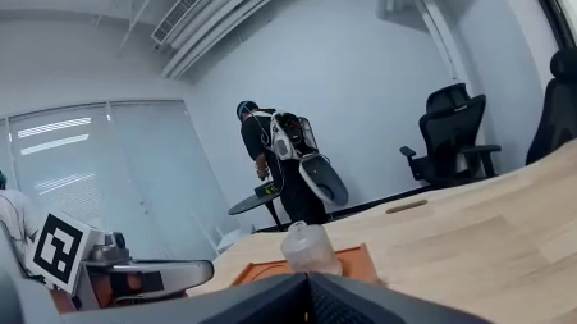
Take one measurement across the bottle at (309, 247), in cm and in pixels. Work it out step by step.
Physical span: about 6.9 cm
Opposite edges: (280, 245), (331, 249)
Span in pixels = sqrt((331 - 280)^2 + (249 - 245)^2) = 51 px
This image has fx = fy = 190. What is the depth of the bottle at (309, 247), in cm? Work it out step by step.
Distance from the camera = focal length * physical span / span in pixels = 190 * 6.9 / 51 = 25.7 cm
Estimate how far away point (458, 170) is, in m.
1.19
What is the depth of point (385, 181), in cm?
200.1
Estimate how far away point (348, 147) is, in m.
2.04
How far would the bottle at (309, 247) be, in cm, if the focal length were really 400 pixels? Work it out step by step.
Distance from the camera = focal length * physical span / span in pixels = 400 * 6.9 / 51 = 54.1 cm
